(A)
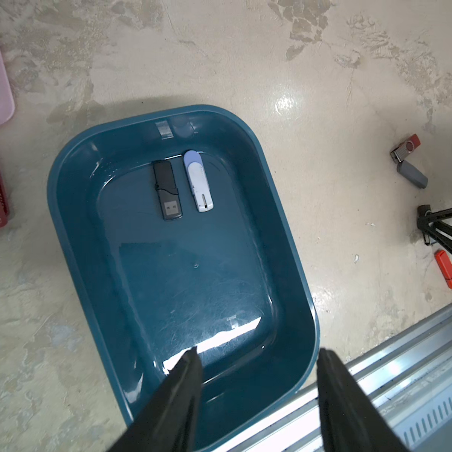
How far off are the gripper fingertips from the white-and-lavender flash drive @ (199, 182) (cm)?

19.4 cm

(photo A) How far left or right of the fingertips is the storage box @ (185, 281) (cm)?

left: 7.7 cm

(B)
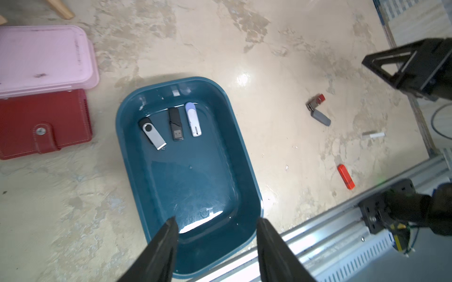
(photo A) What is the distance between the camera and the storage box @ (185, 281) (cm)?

25.3 cm

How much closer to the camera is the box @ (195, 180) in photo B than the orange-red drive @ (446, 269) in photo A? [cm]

9.9 cm

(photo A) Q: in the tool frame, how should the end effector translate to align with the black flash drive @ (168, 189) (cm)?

left: 9.2 cm, then up: 0.1 cm

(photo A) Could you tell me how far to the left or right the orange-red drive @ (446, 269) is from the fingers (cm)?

right: 27.4 cm

